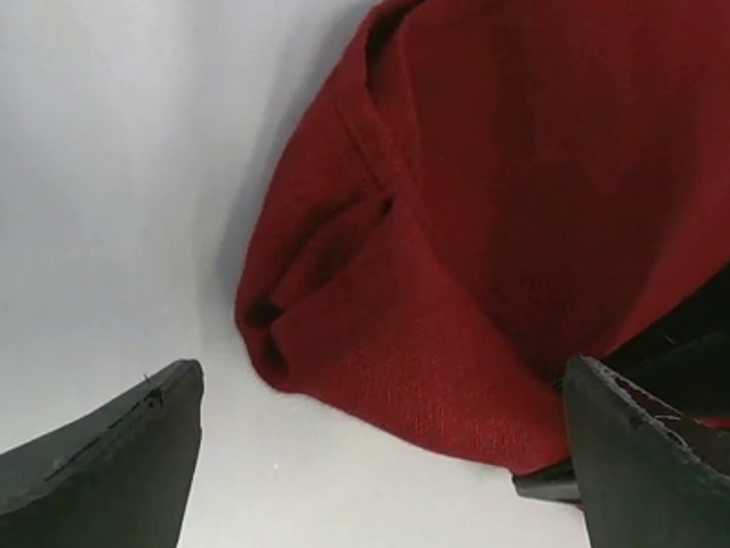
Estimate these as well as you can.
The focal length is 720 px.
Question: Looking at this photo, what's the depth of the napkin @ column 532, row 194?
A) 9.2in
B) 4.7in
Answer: A

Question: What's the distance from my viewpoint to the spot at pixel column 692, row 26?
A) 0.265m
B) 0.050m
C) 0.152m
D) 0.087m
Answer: A

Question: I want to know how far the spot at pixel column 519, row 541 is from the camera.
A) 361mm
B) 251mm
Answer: B

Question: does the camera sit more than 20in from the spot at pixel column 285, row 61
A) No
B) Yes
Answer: A

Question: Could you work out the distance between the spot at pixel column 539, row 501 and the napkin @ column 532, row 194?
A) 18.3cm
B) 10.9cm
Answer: B

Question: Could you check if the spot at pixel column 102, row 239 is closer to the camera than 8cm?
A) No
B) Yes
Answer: A

